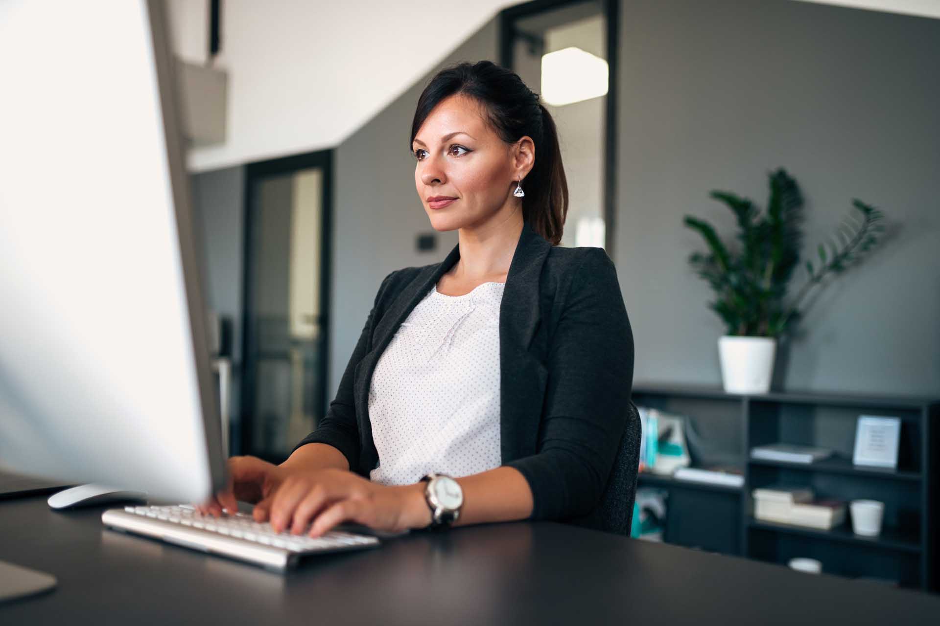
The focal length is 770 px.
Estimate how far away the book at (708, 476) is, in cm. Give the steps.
Opposite edges: (673, 473), (744, 481)
Real size ≈ 29.2 cm
Size in the image = √((744 − 673)² + (481 − 473)²) = 71 px
Depth = focal length × real size ÷ size in the image = 770 × 29.2 ÷ 71 = 316.7 cm
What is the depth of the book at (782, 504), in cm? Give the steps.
Opposite edges: (752, 495), (813, 498)
Real size ≈ 23.5 cm
Size in the image = √((813 − 752)² + (498 − 495)²) = 61 px
Depth = focal length × real size ÷ size in the image = 770 × 23.5 ÷ 61 = 296.6 cm
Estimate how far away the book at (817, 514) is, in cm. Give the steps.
Opposite edges: (789, 515), (845, 515)
Real size ≈ 21.0 cm
Size in the image = 845 − 789 = 56 px
Depth = focal length × real size ÷ size in the image = 770 × 21.0 ÷ 56 = 288.8 cm
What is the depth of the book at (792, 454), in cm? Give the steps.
Opposite edges: (750, 450), (829, 457)
Real size ≈ 30.2 cm
Size in the image = √((829 − 750)² + (457 − 450)²) = 79 px
Depth = focal length × real size ÷ size in the image = 770 × 30.2 ÷ 79 = 294.4 cm
